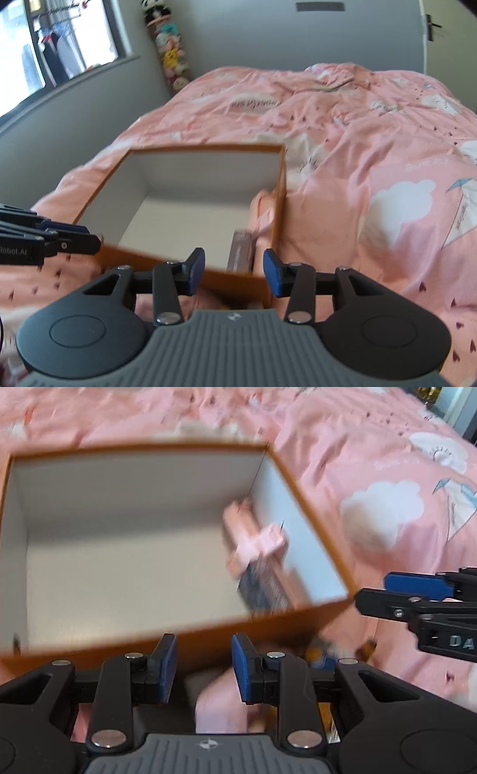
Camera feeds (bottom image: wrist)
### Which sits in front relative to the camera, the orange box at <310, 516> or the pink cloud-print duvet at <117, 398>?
The orange box.

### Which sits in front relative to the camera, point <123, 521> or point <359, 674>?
Point <359, 674>.

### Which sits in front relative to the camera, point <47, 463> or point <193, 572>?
Point <47, 463>.

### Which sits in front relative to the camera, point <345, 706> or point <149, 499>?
Point <345, 706>.

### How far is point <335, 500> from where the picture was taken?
513 mm.

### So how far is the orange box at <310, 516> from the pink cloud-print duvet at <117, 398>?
509 mm.

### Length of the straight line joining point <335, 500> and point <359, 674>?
465 mm.

